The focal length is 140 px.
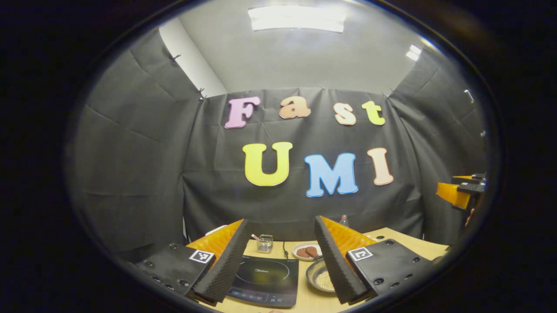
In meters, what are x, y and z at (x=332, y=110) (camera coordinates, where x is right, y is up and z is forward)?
(0.447, 0.463, 1.034)

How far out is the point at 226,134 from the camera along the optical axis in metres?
1.03

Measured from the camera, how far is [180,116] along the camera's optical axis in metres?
0.92

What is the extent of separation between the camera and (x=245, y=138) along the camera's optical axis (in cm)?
100.6

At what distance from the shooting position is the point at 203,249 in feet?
0.23

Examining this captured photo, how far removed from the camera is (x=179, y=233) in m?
0.68

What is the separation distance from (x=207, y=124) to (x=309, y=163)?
929 millimetres

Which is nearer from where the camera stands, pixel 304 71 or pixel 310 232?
pixel 310 232

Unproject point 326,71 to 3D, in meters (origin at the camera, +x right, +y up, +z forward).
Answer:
(0.882, 1.864, 1.978)

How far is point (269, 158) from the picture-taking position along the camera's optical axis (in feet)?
3.11

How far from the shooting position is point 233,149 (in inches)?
38.60

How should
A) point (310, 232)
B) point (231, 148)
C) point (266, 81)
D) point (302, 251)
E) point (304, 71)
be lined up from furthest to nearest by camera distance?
point (266, 81), point (304, 71), point (231, 148), point (310, 232), point (302, 251)

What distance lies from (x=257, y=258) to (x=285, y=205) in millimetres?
441

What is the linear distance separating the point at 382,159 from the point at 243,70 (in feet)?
8.66

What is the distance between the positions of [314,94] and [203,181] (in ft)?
4.10

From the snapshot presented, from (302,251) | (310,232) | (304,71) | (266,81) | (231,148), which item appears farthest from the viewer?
(266,81)

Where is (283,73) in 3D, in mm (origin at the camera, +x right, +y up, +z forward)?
(83, 1830, 2150)

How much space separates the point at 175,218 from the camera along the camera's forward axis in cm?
69.9

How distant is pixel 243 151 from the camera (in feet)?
3.17

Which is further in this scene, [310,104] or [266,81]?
[266,81]

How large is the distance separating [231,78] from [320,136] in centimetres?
238.0

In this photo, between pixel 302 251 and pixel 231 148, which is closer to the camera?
pixel 302 251

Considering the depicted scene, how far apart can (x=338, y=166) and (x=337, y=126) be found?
1.183 ft
